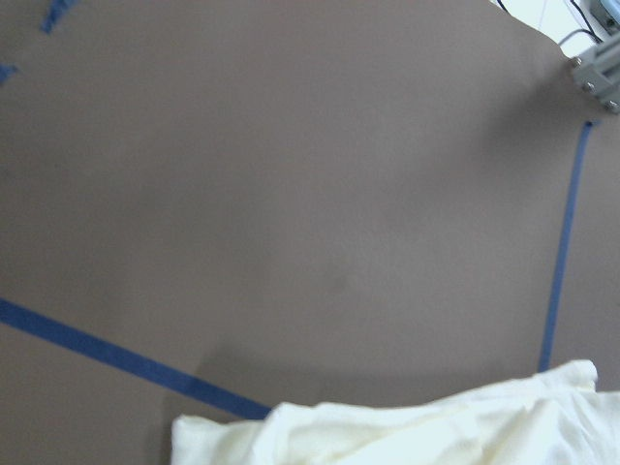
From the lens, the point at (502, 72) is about 391 mm away.
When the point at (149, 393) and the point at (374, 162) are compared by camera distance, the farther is the point at (374, 162).
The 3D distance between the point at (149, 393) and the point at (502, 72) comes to 371 mm.
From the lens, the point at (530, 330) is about 331 mm away.
